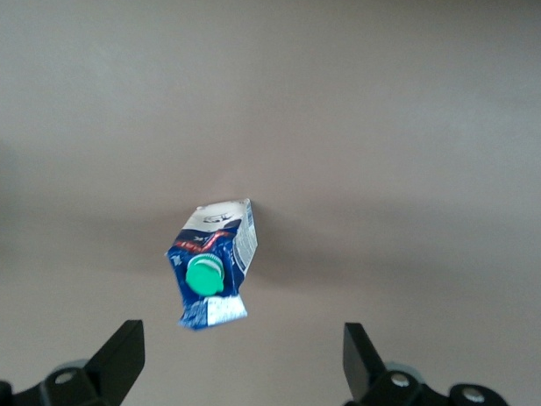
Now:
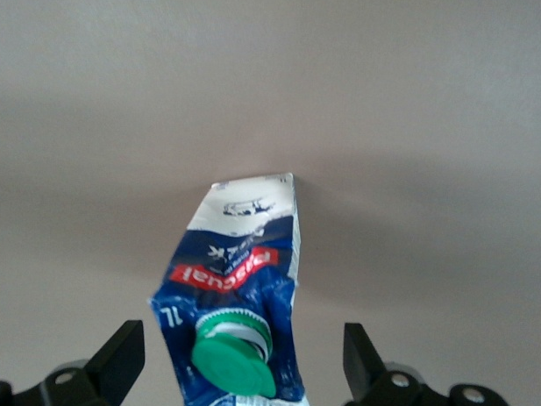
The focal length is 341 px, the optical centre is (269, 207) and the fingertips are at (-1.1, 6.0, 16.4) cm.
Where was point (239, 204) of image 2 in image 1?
[213, 217]
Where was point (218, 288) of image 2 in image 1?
[199, 250]
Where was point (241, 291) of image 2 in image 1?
[209, 250]
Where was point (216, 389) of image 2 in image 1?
[197, 296]
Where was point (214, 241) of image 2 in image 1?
[197, 234]
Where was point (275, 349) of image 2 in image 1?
[226, 277]
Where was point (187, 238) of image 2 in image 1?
[182, 232]
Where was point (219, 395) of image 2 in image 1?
[199, 299]
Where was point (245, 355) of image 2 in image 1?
[210, 271]
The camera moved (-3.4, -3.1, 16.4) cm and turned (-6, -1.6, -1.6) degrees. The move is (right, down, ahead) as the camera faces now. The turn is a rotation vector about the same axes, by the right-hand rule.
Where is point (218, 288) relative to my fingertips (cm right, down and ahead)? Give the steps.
Match in image 1: (199, 250)
Lens distortion: small
Corrected for the turn = (199, 250) rotated by (6, 1.6, 1.6) degrees = (209, 212)
Disparity in y = 212 - 288 = -76 px
Pixels from centre = 212 - 207 = 5 px
Depth = (focal length * move down - pixels from centre * move ahead) / disparity = (341 * (-3.1) - 5 * 16.4) / (-76) = (-1057.1 - 82) / (-76) = -1139.1 / (-76) = 15.0 cm
Right of the camera = (x - centre x) * depth / focal length = (218 - 269) * 15.0 / 341 = -2.2 cm
Down from the camera = (y - centre y) * depth / focal length = (288 - 207) * 15.0 / 341 = 3.6 cm
Offset = (right, down, depth) - fingertips = (-2.2, 3.6, 15.0) - (-1.1, 6.0, 16.4) = (-1.1, -2.4, -1.4) cm
If I closed now, would that point be between the fingertips? no
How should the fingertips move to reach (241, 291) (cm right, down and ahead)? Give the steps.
Match in image 1: (209, 250)
Lens distortion: small
Corrected for the turn = (209, 250) rotated by (6, 1.6, 1.6) degrees = (219, 212)
Disparity in y = 212 - 291 = -79 px
Pixels from centre = 212 - 207 = 5 px
Depth = (focal length * move down - pixels from centre * move ahead) / disparity = (341 * (-3.1) - 5 * 16.4) / (-79) = (-1057.1 - 82) / (-79) = -1139.1 / (-79) = 14.4 cm
Right of the camera = (x - centre x) * depth / focal length = (241 - 269) * 14.4 / 341 = -1.2 cm
Down from the camera = (y - centre y) * depth / focal length = (291 - 207) * 14.4 / 341 = 3.5 cm
Offset = (right, down, depth) - fingertips = (-1.2, 3.5, 14.4) - (-1.1, 6.0, 16.4) = (-0.1, -2.5, -2.0) cm
If I closed now, would that point be between the fingertips? no
